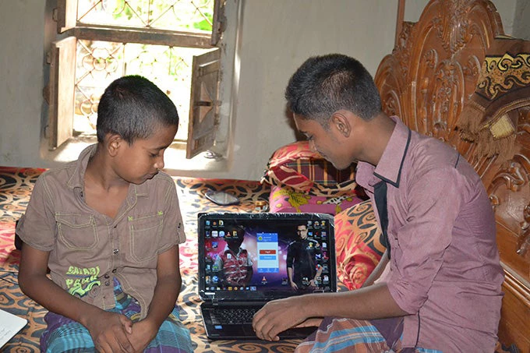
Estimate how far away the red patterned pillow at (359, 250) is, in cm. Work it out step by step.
Opposite edges: (354, 204), (359, 288)
Actual size ≈ 32.8 cm
Size in the image = √((359 - 354)² + (288 - 204)²) = 84 px
Focal length ≈ 690 px
Distance = focal length · actual size / size in the image = 690 · 32.8 / 84 = 269.4 cm
